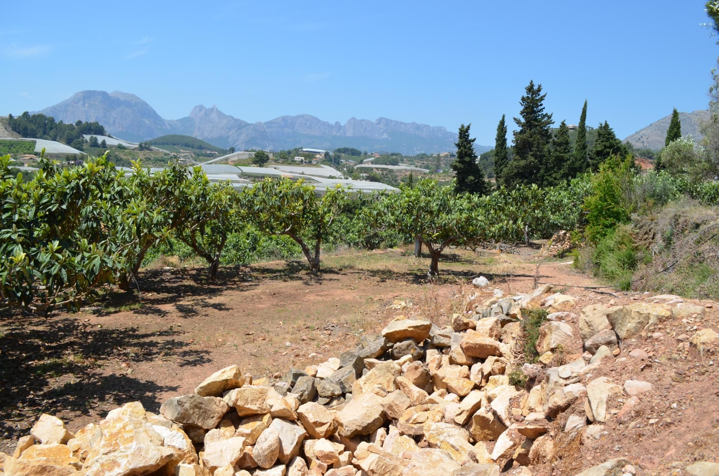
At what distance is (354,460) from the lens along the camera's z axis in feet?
18.4

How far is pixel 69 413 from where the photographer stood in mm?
6609

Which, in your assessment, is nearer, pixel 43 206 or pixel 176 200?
pixel 43 206

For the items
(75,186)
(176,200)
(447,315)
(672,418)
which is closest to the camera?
(672,418)

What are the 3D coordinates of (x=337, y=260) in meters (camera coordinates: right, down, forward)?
(-1.10, 1.11, 23.45)

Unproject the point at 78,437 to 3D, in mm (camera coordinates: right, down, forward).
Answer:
(-3071, 2188, 5129)

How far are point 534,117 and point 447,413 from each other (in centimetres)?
4725

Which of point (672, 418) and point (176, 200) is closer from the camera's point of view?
point (672, 418)

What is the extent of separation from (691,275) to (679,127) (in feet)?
139

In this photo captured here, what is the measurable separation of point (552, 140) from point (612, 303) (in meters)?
46.3

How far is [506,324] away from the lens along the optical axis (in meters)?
8.32

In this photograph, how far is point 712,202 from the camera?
27.2m

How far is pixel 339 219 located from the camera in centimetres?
2556

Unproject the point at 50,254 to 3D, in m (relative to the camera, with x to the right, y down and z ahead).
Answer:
(-4.53, 0.25, 6.88)

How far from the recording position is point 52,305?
950 centimetres

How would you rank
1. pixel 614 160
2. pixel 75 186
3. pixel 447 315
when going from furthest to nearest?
1. pixel 614 160
2. pixel 447 315
3. pixel 75 186

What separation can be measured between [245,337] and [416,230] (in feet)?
27.4

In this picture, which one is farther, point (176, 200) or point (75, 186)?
point (176, 200)

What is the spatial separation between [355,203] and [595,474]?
17556mm

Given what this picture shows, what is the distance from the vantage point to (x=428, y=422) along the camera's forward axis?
6.13m

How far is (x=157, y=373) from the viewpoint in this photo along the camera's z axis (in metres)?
8.48

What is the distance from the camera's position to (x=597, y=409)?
4.85 metres

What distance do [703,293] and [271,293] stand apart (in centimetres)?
1158
